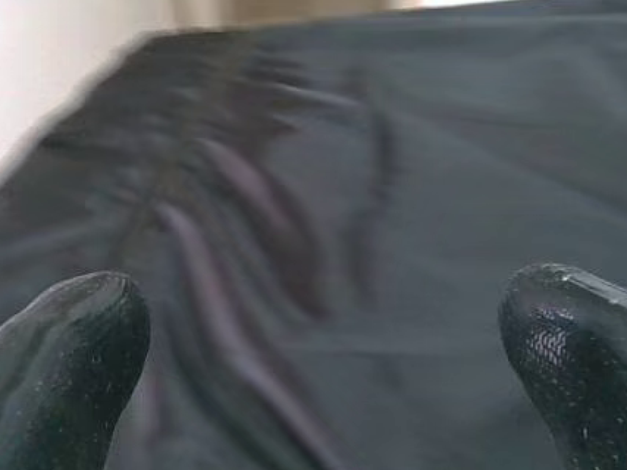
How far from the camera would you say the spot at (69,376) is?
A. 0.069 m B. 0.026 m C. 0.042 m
A.
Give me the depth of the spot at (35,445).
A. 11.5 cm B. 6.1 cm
B.
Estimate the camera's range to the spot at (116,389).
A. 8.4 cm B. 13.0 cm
A.
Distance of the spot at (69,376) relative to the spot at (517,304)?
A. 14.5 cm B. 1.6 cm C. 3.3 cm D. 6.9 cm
D.
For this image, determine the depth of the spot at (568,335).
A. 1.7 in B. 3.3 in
B.
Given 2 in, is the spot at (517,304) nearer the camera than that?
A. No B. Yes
A.
